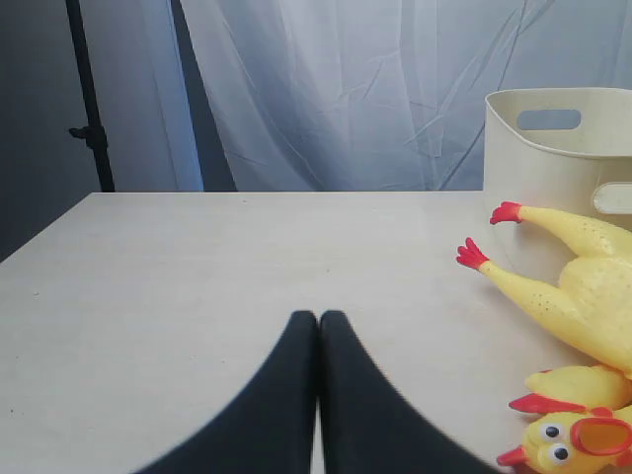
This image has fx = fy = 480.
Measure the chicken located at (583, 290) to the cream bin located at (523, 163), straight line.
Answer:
It comes to 139 millimeters.
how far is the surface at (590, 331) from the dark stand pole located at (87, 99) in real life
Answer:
770 millimeters
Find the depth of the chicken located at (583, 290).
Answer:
335 millimeters, roughly.
